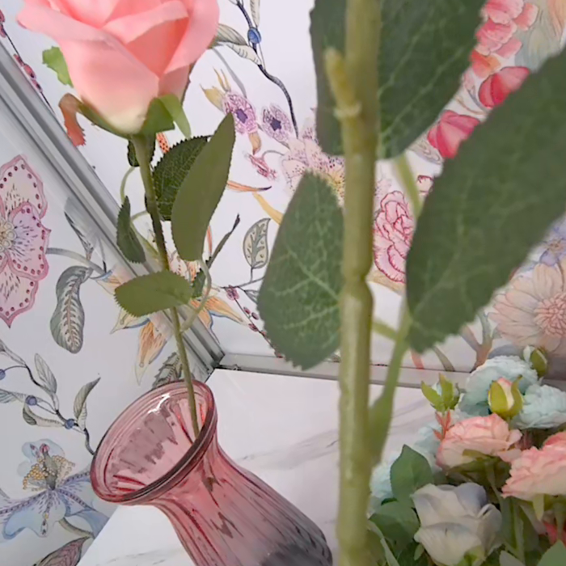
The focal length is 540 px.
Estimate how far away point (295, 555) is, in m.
0.45
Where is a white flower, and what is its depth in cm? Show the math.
Position in the image: (462, 521)
Endpoints: (420, 526), (499, 524)
Span in the image = √((499 - 420)² + (526 - 524)²) = 79 px
Physical span ≈ 5.4 cm
Depth = focal length × physical span / span in the image = 540 × 5.4 / 79 = 36.9 cm
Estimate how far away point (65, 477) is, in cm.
70.9
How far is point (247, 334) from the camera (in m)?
0.78
